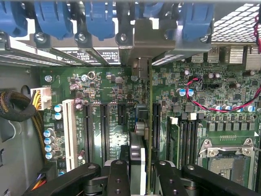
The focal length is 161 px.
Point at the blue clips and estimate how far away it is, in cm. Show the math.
Pixel: (98, 18)
Opposite edges: (86, 22), (111, 19)
Size in pixels = √((111 - 86)² + (22 - 19)²) = 25 px
Physical size ≈ 1.1 cm
Distance from the camera = focal length × physical size / size in pixels = 161 × 1.1 / 25 = 7.1 cm
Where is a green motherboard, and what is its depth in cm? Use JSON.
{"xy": [110, 94], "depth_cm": 19.2}
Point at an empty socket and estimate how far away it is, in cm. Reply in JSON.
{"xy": [228, 163], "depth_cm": 20.8}
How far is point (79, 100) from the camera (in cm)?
18.5
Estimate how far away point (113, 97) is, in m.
0.19
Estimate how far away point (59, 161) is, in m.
0.20
